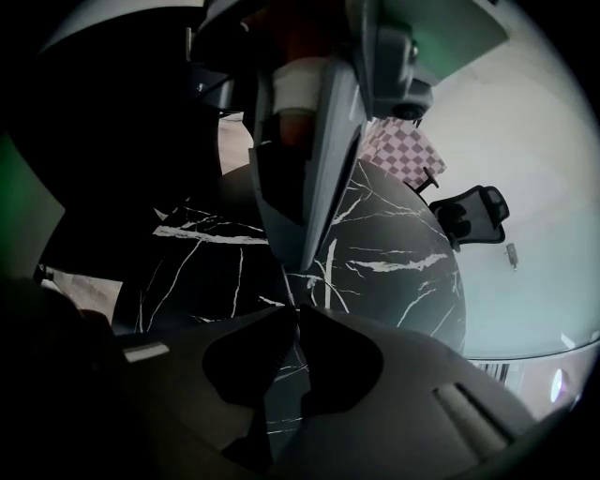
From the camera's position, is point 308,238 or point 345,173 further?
point 345,173

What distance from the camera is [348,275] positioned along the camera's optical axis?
6.25 inches

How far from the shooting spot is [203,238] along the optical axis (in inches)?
4.67

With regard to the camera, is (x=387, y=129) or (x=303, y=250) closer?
(x=303, y=250)

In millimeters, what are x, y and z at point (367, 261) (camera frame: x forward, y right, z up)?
(176, 90, -34)

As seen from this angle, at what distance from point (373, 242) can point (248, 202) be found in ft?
0.581

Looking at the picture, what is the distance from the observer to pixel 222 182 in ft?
0.474

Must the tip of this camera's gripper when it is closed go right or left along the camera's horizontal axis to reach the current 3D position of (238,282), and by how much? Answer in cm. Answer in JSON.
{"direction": "left", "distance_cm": 4.8}

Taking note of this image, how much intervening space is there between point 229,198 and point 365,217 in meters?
0.189

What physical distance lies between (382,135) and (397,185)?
2.994 ft

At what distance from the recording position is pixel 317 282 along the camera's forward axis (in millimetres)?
143

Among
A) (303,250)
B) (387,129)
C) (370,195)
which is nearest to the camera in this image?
(303,250)

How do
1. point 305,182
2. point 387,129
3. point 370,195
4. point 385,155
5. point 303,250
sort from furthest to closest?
1. point 385,155
2. point 387,129
3. point 370,195
4. point 303,250
5. point 305,182

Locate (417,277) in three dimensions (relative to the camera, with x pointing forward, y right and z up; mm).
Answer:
(207, 215, -75)

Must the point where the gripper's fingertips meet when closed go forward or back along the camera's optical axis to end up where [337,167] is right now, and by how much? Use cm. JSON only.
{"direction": "back", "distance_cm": 5.8}

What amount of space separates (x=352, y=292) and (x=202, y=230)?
176 mm

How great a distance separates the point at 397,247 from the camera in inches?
8.29

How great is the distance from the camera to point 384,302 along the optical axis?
0.538 ft

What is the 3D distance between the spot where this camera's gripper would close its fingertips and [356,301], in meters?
0.090

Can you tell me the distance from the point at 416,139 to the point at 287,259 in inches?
51.47

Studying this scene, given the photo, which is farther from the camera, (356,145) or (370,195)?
(370,195)

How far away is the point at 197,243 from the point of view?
0.115 meters

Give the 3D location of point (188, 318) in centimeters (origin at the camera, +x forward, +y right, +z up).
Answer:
(9.1, -9.4, -7.0)

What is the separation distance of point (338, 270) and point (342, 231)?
5.3 cm

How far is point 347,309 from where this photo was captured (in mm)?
143

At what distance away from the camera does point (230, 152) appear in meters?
0.934

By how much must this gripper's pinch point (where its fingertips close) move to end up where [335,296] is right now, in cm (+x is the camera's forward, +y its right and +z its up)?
(3.7, 4.5, -1.3)
